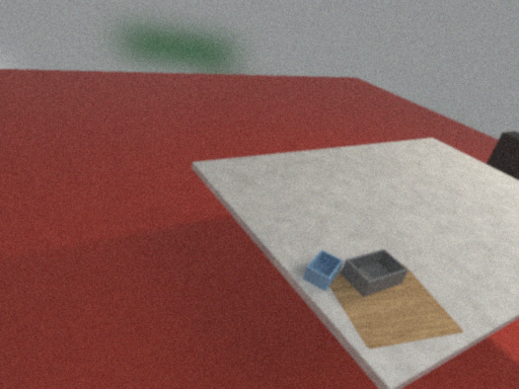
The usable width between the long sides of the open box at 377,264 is 8 cm.
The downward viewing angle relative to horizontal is 30°.
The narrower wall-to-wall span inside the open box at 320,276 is 6 cm.
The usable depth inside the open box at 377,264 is 5 cm.
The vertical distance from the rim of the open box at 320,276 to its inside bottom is 4 cm.
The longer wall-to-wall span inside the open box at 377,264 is 14 cm.
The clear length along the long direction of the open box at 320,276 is 9 cm.
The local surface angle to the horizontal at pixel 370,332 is 0°.
